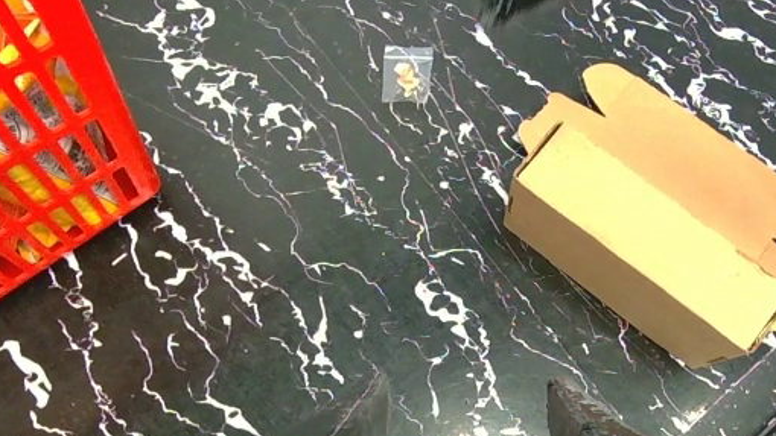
Would you say the paper box @ [655, 233] is less than 30 centimeters from the gripper's fingertips? Reply YES or NO.
YES

